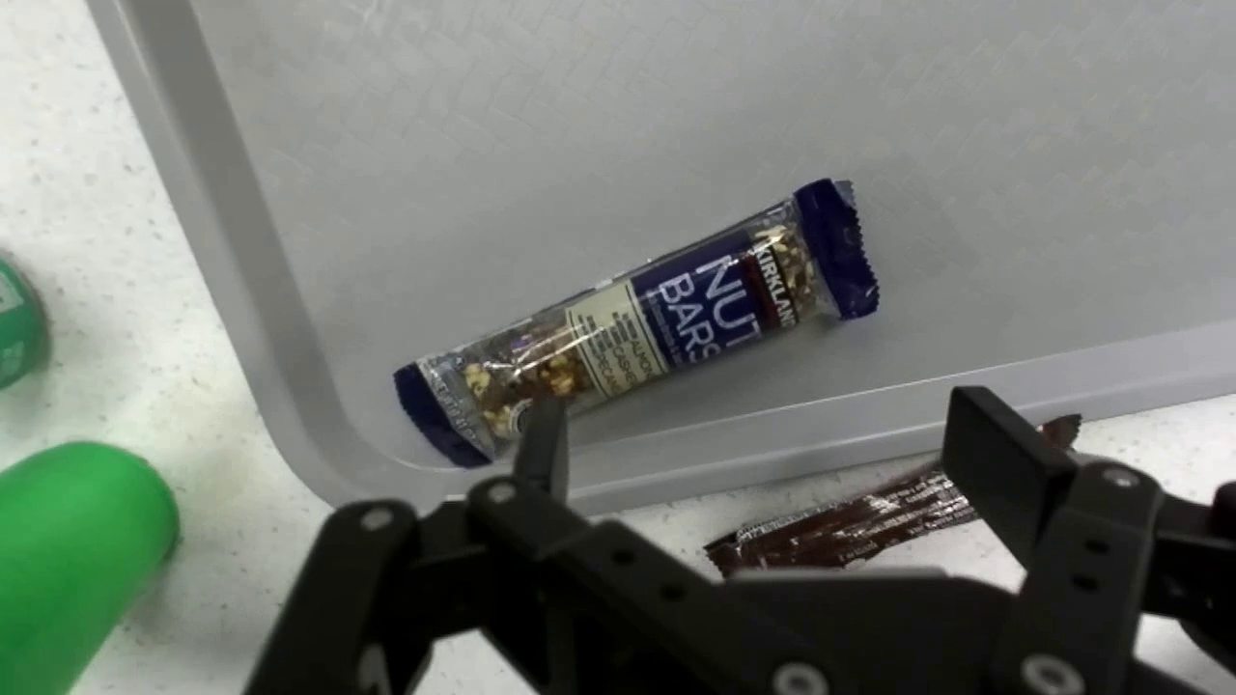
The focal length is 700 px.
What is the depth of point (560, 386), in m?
0.232
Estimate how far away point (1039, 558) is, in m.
0.087
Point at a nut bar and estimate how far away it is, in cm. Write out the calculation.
Pixel: (774, 273)
Endpoints: (409, 417), (861, 240)
Size in the image = √((861 - 409)² + (417 - 240)²) = 485 px
Physical size ≈ 16.1 cm
Depth = focal length · physical size / size in the image = 700 · 16.1 / 485 = 23.2 cm
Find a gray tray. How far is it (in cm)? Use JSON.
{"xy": [491, 146], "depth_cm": 22.1}
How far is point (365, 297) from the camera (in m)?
0.238
